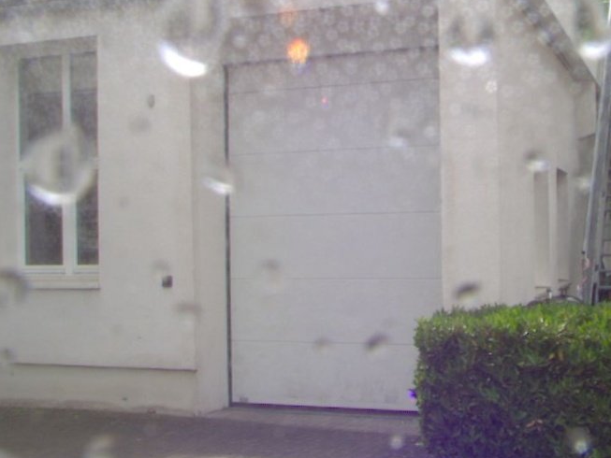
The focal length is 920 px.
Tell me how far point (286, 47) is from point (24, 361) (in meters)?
4.09

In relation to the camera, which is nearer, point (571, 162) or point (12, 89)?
point (12, 89)

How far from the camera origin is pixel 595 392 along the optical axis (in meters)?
5.50

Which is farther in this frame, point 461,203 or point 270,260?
point 270,260

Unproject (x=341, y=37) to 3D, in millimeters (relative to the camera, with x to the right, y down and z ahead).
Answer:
(364, -1783, 8903)

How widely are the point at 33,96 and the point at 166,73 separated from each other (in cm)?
218

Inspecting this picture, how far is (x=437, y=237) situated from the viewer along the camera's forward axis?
8631 millimetres

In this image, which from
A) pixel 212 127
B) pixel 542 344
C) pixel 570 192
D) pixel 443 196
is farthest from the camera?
pixel 570 192

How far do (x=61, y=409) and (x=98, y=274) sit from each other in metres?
1.39

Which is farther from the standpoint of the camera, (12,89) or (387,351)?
(12,89)

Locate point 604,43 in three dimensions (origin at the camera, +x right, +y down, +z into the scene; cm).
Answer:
(469, -280, 1415)

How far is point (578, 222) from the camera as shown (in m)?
12.8

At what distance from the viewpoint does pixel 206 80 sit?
916 centimetres

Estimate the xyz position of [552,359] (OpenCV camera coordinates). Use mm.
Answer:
(1518, 770, 5545)

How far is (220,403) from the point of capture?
9237 mm

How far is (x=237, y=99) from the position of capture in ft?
31.1

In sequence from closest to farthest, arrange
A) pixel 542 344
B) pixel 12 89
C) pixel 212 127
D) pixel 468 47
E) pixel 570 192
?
pixel 542 344 < pixel 468 47 < pixel 212 127 < pixel 12 89 < pixel 570 192

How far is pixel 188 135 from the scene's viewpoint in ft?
29.2

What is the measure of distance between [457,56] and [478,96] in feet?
1.28

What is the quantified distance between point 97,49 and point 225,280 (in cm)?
268

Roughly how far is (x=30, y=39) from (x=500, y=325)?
6.17m

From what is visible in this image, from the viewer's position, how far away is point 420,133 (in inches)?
343

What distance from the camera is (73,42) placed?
9.54m
